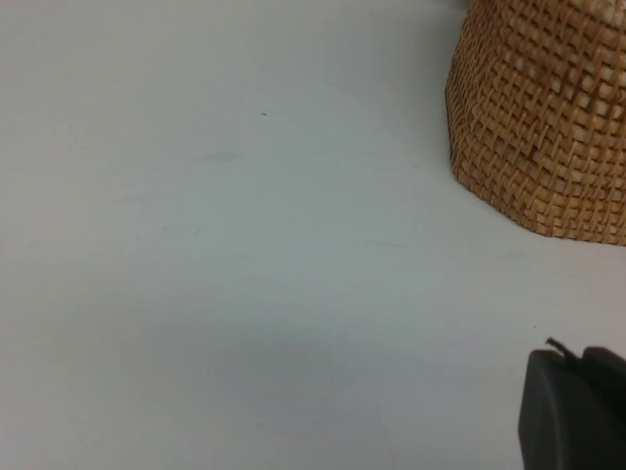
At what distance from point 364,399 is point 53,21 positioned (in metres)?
0.323

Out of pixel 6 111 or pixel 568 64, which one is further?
pixel 6 111

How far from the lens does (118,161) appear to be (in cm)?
30.0

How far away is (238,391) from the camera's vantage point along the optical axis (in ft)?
0.709

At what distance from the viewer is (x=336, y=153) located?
1.071ft

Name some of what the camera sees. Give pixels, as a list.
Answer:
- short dark fibre [555,344]

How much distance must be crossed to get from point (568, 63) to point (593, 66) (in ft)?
0.036

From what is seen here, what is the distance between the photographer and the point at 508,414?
220 millimetres

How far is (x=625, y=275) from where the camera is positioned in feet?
0.927

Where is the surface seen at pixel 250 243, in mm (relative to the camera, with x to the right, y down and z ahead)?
(-28, 4, 270)

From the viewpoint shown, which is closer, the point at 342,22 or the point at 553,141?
the point at 553,141

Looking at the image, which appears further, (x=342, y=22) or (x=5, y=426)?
(x=342, y=22)

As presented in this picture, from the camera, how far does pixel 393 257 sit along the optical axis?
0.273 m

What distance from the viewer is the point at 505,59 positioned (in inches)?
10.73

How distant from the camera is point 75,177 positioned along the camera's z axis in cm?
28.9

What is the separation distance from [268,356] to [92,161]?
0.142 m

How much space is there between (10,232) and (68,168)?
0.047 metres

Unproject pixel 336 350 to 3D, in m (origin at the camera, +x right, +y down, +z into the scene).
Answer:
(0.009, 0.046, 0.233)
